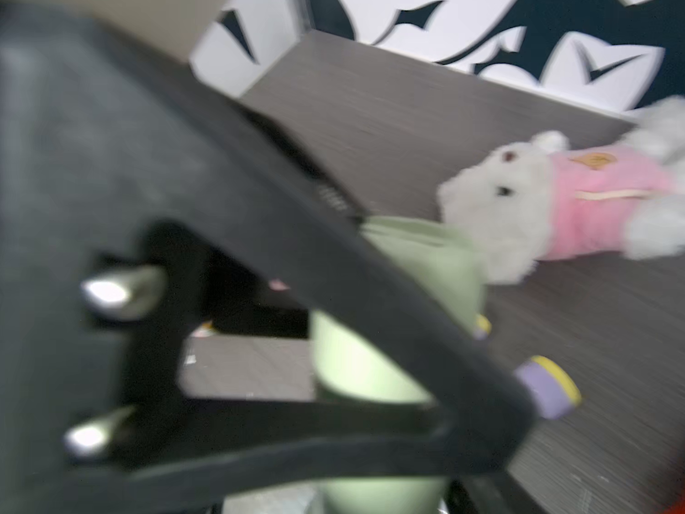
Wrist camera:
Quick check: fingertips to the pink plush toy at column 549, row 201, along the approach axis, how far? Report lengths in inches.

8.4 in

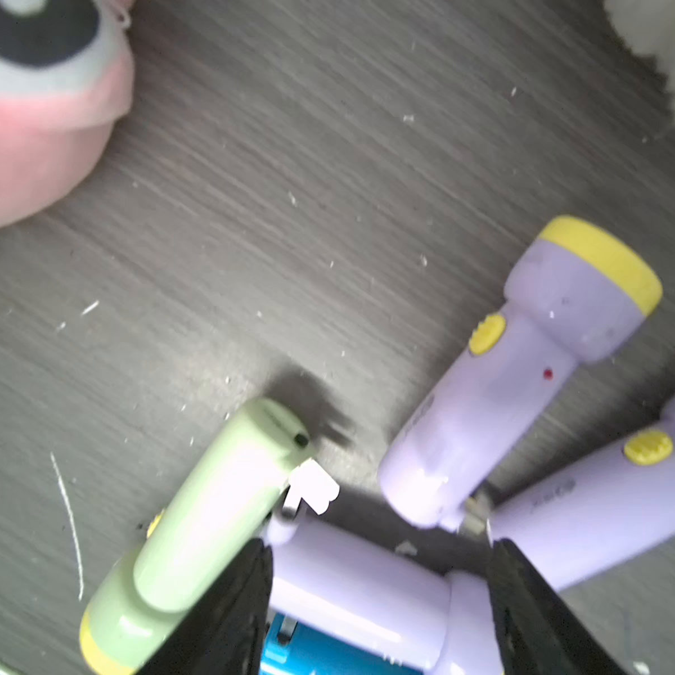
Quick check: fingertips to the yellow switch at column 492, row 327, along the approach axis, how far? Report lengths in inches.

2.4 in

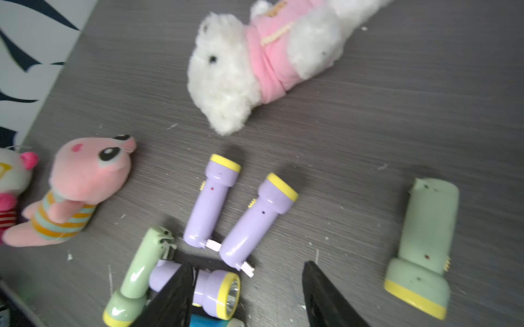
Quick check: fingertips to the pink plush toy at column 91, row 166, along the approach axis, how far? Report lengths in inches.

7.0 in

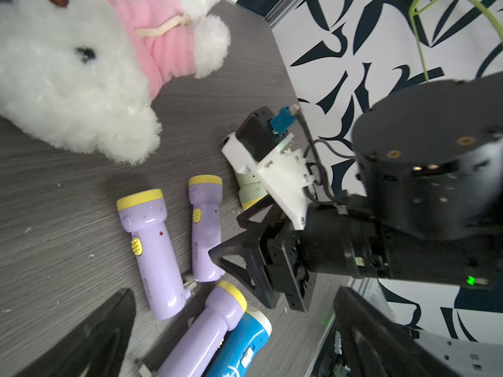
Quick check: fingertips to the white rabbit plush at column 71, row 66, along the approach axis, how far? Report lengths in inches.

4.1 in

